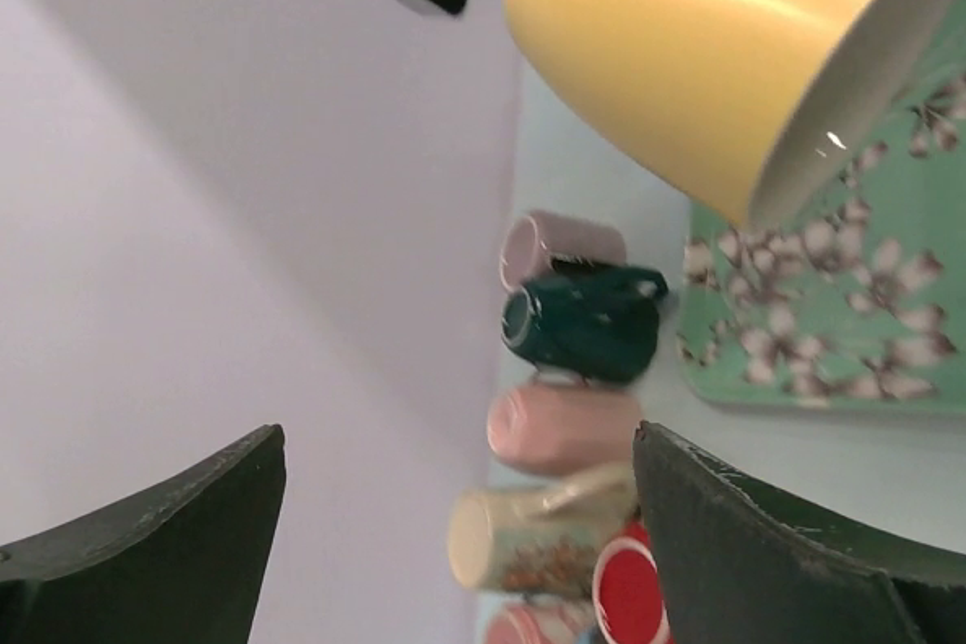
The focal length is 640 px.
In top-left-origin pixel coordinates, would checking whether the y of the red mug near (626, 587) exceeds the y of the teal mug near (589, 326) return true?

yes

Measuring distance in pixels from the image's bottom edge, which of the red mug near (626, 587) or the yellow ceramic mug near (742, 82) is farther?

the yellow ceramic mug

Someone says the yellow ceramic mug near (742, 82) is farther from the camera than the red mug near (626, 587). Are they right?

no

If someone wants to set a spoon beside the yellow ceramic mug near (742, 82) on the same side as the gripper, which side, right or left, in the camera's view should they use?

left

